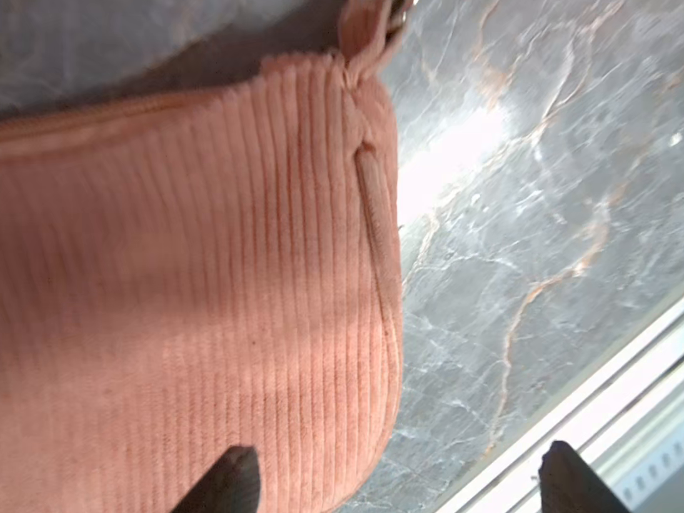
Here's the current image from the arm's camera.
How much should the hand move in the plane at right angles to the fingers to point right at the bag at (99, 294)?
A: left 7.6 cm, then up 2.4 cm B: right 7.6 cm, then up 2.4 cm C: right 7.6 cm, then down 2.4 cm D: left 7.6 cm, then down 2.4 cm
A
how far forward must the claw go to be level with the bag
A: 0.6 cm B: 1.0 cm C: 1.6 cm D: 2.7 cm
D
